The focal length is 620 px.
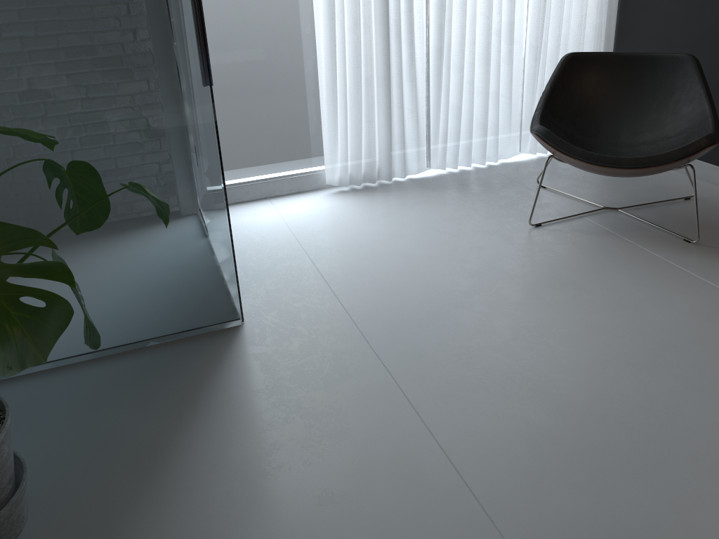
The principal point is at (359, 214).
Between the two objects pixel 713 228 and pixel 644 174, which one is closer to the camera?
pixel 644 174

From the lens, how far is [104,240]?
1.92 meters

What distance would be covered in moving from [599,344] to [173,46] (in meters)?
1.59

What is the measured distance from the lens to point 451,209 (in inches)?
121

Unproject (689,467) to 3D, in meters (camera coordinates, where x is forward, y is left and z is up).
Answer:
(1.49, -0.79, -0.61)

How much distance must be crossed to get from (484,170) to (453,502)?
7.86ft

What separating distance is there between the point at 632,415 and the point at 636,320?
0.50 meters

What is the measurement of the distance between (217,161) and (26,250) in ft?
2.03

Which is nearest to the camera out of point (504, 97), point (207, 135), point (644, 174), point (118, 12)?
point (118, 12)

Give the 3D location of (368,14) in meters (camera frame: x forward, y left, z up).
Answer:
(3.11, -0.05, 1.00)

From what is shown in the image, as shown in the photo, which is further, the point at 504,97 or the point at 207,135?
the point at 504,97

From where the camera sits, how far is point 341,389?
5.99 ft

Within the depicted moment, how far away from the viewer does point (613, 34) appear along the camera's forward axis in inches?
145

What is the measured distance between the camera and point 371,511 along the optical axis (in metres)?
1.42

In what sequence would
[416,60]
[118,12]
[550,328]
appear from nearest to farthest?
[118,12] → [550,328] → [416,60]

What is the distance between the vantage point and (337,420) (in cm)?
170

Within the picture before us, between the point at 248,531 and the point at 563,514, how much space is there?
703 mm

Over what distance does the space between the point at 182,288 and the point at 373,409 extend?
30.2 inches

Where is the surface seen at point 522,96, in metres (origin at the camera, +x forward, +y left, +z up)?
(3.60, -0.95, 0.68)

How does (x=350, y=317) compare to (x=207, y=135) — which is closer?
(x=207, y=135)

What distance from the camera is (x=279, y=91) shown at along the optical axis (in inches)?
127

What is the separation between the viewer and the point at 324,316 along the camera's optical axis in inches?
86.6

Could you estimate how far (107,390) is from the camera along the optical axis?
1.87 meters
